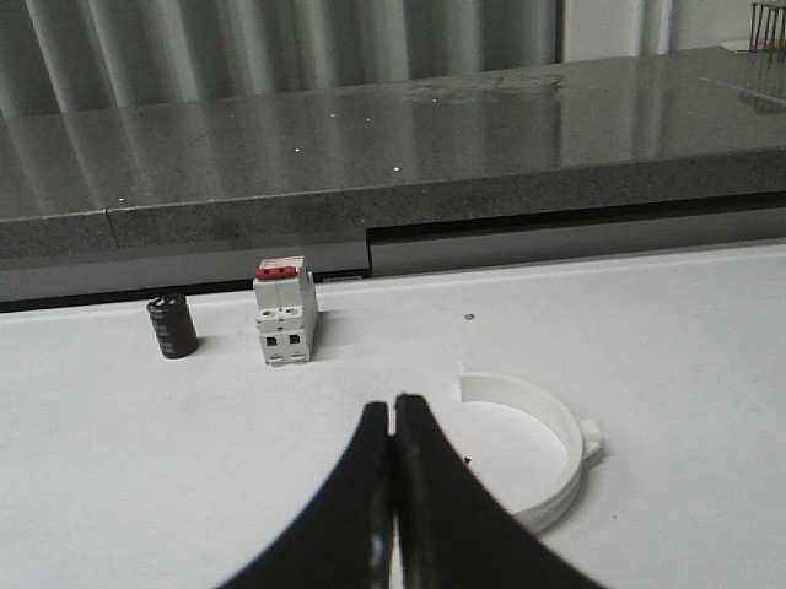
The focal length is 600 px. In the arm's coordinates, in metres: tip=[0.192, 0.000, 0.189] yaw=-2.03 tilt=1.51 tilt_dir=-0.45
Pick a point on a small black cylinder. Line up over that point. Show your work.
Small black cylinder: pixel (170, 315)
Going straight down, the gripper lands: below the picture
Error right in the picture ~ -0.191 m
Error up in the picture ~ 0.330 m
Picture right, in the arm's axes = (cos(yaw), sin(yaw)) = (cos(-2.03), sin(-2.03)) = (-0.443, -0.896)
Picture up, in the arm's axes = (-sin(yaw), cos(yaw)) = (0.896, -0.443)
Move = error right * picture right + error up * picture up = -0.191 * (-0.443, -0.896) + 0.330 * (0.896, -0.443) = (0.380, 0.025) m
Target = tip + move = (0.192, 0.000) + (0.380, 0.025) = (0.572, 0.025) m
Distance to move = sqrt(0.380**2 + 0.025**2) = 0.381 m
Lined up to begin with (within 0.02 m)? 0.381 >= 0.02, so no
